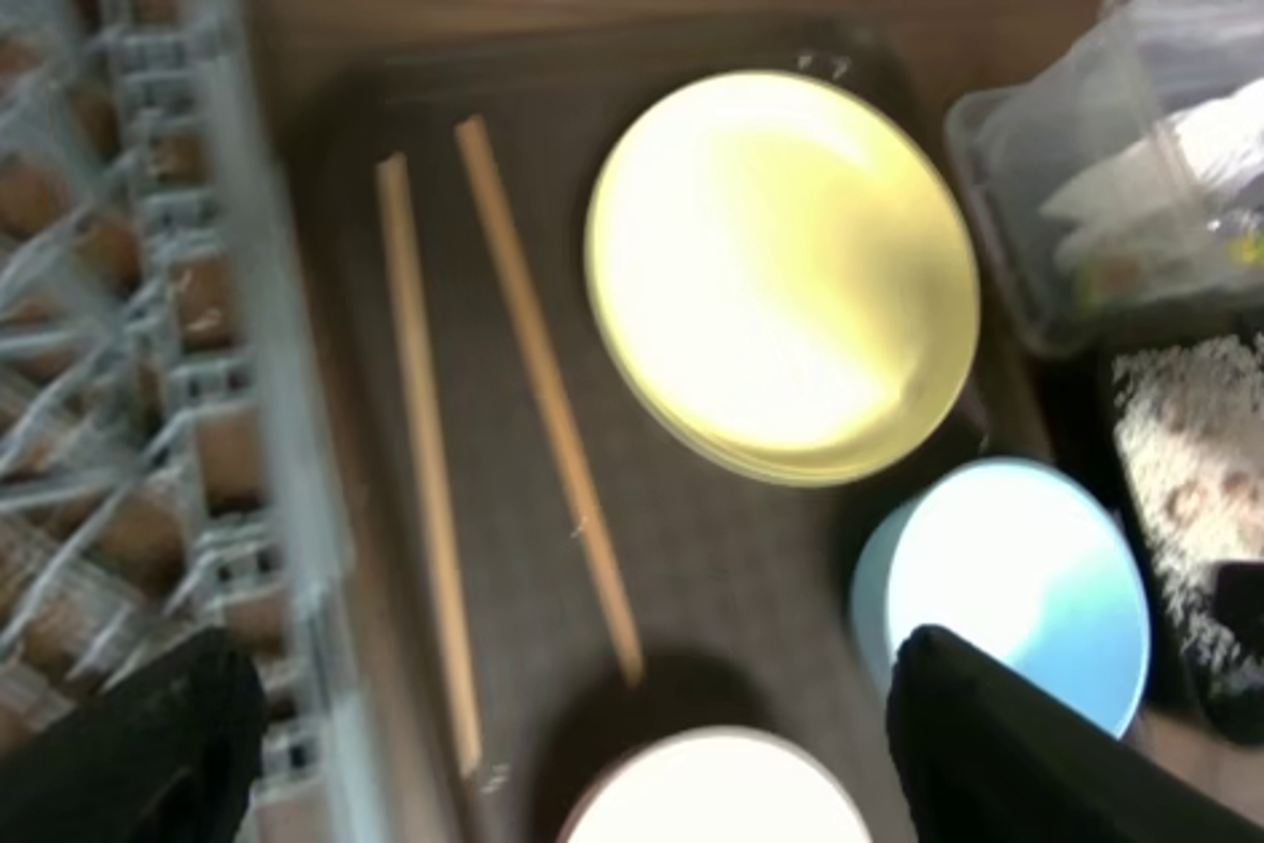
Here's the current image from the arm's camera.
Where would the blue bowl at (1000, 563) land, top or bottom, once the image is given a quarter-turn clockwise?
bottom

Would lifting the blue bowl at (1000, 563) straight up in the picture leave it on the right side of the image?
yes

